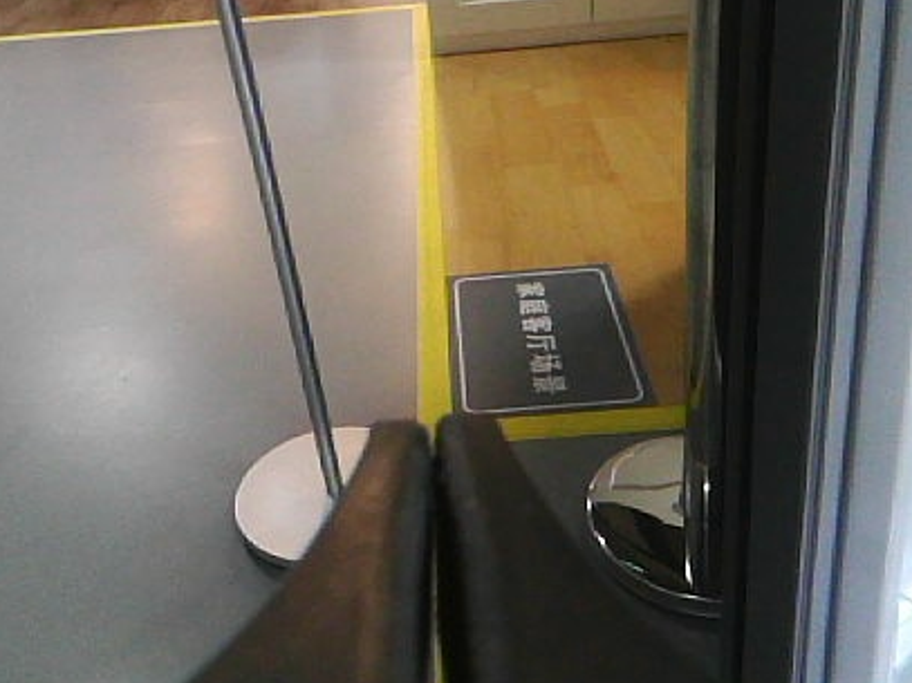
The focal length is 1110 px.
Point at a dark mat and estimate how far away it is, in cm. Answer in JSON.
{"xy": [545, 334], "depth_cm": 186.1}
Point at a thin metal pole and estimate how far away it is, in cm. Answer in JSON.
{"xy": [263, 173], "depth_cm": 124.7}
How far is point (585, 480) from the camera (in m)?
1.516
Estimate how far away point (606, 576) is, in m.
1.342
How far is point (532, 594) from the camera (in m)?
0.081
